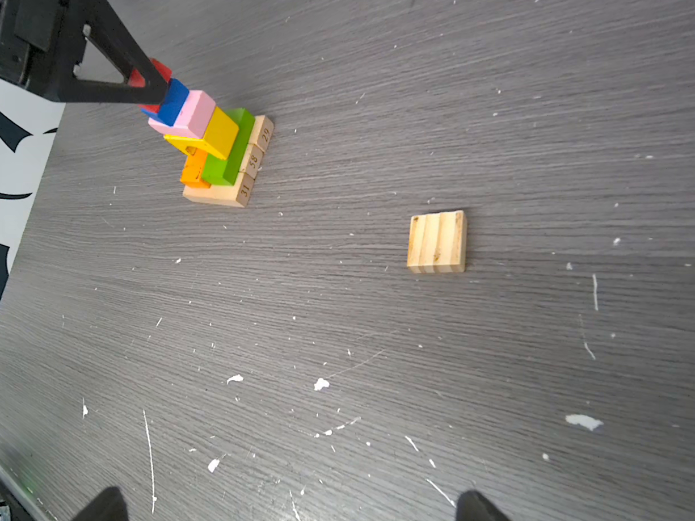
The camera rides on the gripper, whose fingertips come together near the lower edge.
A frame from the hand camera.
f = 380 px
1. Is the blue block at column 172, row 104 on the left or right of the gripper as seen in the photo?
Easy: left.
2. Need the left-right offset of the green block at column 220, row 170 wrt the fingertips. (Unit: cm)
Estimate: 5.5 cm left.
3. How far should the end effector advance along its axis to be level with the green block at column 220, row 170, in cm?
About 25.8 cm along the axis.
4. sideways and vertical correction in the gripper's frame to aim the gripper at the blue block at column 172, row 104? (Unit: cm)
Move 8.4 cm left and 7.5 cm up.
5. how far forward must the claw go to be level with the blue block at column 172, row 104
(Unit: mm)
Roughly 242 mm ahead of the tips.
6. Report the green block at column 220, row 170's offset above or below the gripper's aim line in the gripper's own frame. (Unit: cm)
It's 2.8 cm up in the gripper's frame.
